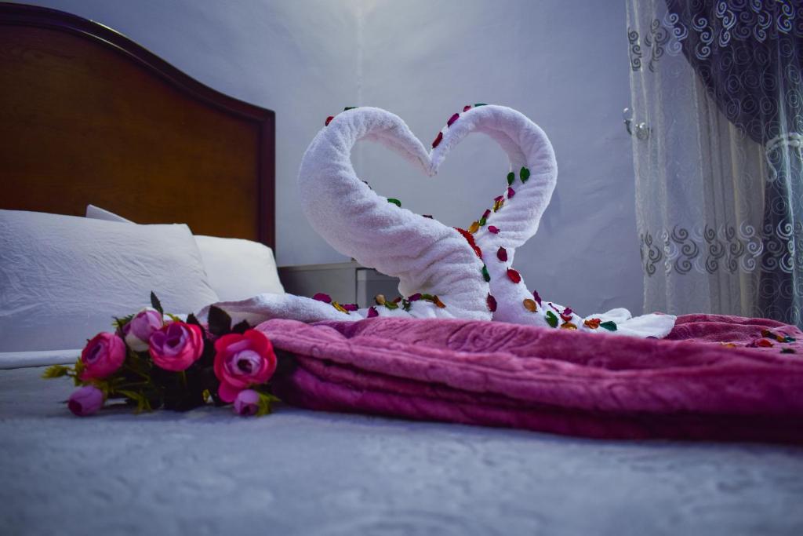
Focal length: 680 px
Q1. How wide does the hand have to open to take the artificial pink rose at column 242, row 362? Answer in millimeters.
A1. 73

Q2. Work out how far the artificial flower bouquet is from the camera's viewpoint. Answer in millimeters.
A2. 662

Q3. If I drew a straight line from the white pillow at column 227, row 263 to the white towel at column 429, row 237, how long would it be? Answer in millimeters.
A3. 897

